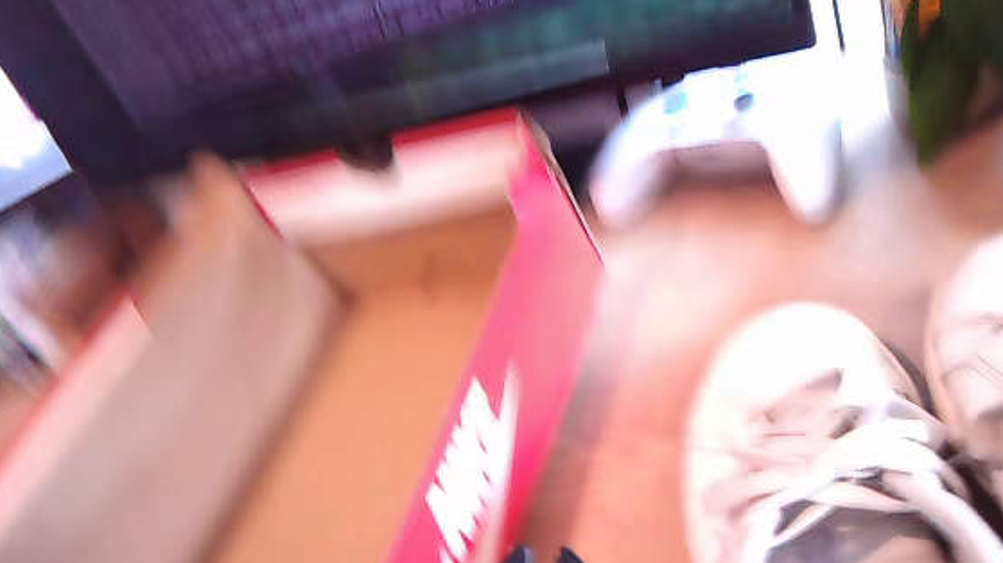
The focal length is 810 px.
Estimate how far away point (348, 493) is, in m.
0.46
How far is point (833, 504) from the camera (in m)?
0.25
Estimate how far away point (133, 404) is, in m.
0.45
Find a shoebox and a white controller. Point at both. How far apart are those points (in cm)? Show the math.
Shoebox: at (277, 468), depth ≈ 50.3 cm
White controller: at (720, 122), depth ≈ 47.8 cm
Difference in the image plane ≈ 33.6 cm
Depth difference = 50.3 − 47.8 = 2.5 cm
Total distance = √(difference in the image plane² + depth difference²) = √(33.6² + 2.5²) = 33.7 cm
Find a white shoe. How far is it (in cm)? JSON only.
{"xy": [828, 508], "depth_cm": 24.8}
